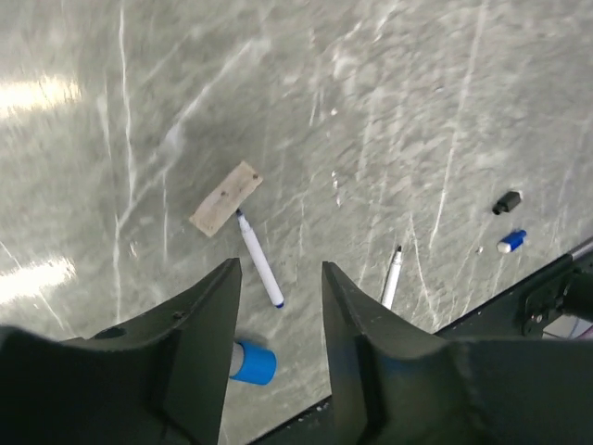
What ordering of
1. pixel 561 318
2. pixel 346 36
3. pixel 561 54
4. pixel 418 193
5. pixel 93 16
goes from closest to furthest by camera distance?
1. pixel 93 16
2. pixel 346 36
3. pixel 418 193
4. pixel 561 54
5. pixel 561 318

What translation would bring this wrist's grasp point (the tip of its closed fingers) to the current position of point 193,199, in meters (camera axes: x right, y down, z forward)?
(-0.063, -0.035, 0.097)

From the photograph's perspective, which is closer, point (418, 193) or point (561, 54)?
point (418, 193)

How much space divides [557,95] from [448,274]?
24.1 centimetres

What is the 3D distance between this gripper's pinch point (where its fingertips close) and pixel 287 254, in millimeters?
141

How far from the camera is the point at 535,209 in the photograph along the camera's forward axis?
17.23 inches

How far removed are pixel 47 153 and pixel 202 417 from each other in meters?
0.184

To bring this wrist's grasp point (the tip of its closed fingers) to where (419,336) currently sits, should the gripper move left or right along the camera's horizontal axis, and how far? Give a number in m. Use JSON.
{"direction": "right", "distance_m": 0.031}

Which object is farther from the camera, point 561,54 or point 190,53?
point 561,54

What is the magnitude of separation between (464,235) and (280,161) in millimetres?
233

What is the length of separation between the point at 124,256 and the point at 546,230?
0.487m

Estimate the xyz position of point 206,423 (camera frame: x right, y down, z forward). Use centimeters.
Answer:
(-2.4, 5.2, 9.5)

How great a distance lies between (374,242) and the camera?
330mm

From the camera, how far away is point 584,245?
1.689 feet

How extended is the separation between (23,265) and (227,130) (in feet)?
0.484

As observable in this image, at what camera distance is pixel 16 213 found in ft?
0.663

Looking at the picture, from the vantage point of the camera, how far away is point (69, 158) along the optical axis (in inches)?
8.18

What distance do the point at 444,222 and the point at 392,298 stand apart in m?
0.096

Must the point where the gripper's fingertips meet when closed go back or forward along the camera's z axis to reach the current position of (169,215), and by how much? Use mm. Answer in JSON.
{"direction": "forward", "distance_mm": 92}

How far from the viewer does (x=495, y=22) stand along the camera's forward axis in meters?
0.338

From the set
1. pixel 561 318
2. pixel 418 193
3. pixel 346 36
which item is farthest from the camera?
pixel 561 318

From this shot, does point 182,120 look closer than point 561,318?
Yes

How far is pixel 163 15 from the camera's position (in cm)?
21.3

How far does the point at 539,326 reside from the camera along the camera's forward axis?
489 mm

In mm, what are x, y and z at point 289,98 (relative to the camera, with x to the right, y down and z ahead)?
(-4, -91, 261)

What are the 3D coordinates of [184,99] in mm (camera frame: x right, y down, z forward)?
(-70, -79, 229)

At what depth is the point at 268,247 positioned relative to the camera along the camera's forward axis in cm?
28.1
